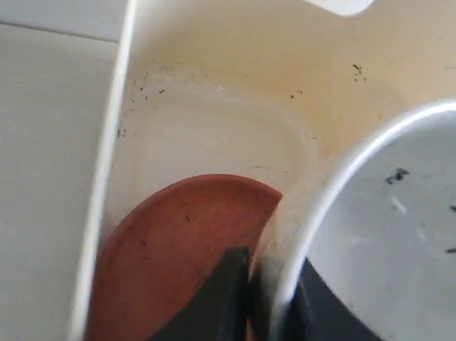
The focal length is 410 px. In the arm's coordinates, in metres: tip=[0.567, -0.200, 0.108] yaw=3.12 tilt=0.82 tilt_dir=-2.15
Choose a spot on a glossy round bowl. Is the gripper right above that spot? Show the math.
Glossy round bowl: at (431, 237)
Where the gripper would land: (165, 286)
Error right in the picture ≈ 0.073 m
Error up in the picture ≈ 0.018 m
Picture right, in the arm's axes = (cos(yaw), sin(yaw)) = (cos(3.12), sin(3.12)) = (-1.000, 0.022)
Picture up, in the arm's axes = (-sin(yaw), cos(yaw)) = (-0.022, -1.000)
Move = error right × picture right + error up × picture up = 0.073 × (-1.000, 0.022) + 0.018 × (-0.022, -1.000) = (-0.073, -0.016) m
Target = tip + move = (0.567, -0.200) + (-0.073, -0.016) = (0.494, -0.216) m
Distance to move = √((-0.073)² + (-0.016)²) = 0.075 m
Lined up (within 0.02 m)? 0.075 ≥ 0.02, so no
